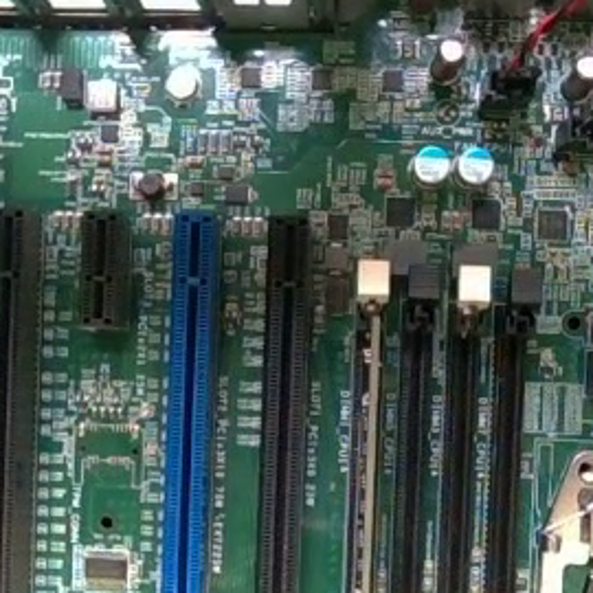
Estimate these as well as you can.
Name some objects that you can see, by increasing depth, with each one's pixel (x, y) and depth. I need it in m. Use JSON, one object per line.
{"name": "cylindrical capacitor", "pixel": [449, 60], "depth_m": 0.180}
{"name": "cylindrical capacitor", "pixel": [431, 165], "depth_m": 0.184}

